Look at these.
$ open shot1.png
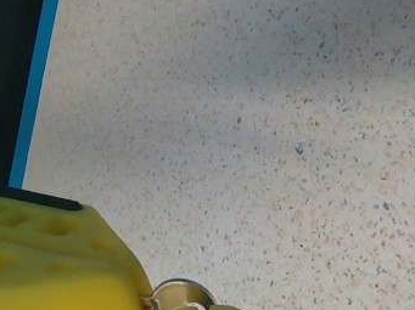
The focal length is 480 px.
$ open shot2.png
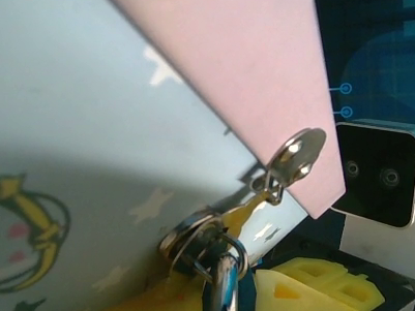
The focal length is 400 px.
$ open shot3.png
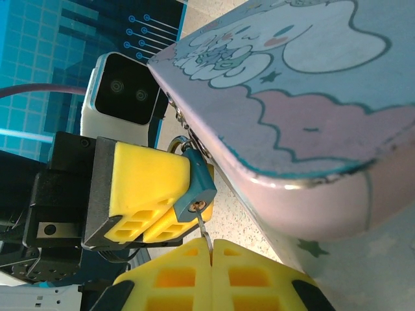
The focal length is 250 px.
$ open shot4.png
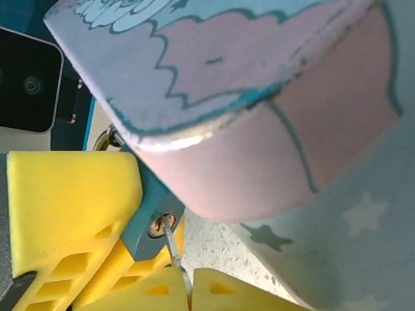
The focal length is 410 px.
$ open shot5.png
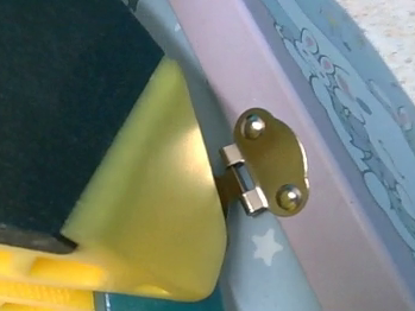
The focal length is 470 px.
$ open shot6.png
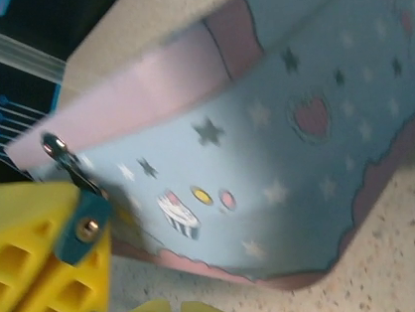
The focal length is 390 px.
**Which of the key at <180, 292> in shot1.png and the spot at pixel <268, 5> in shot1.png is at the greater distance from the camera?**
the spot at pixel <268, 5> in shot1.png

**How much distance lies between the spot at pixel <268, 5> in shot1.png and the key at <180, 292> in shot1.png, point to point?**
approximately 12.3 in

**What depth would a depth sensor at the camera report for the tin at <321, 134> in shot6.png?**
approximately 4.2 in

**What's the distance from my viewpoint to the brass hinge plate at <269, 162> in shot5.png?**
approximately 3.6 in

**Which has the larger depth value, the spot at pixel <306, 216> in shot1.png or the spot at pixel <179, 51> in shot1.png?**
the spot at pixel <179, 51> in shot1.png

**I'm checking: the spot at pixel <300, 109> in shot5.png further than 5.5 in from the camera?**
no

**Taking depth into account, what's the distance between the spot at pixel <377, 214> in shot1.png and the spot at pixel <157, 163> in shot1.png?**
approximately 8.6 in

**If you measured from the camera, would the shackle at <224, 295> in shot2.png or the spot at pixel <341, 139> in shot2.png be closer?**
the shackle at <224, 295> in shot2.png

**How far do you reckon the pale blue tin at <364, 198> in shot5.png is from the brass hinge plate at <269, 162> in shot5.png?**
approximately 0.7 in

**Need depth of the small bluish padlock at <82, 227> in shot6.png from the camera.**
approximately 5.0 in

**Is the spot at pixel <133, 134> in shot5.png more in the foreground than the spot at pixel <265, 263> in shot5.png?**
yes

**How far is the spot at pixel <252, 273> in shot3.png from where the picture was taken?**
approximately 2.8 in

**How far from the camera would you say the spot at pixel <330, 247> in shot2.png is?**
approximately 7.3 in

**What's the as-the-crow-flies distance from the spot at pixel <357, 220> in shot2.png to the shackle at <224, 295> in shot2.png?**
approximately 5.3 in

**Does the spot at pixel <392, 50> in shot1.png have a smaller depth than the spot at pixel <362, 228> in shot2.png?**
no

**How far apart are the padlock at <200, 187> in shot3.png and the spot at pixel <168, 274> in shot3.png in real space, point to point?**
approximately 1.6 in

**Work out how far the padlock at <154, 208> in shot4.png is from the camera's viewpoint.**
approximately 4.0 in

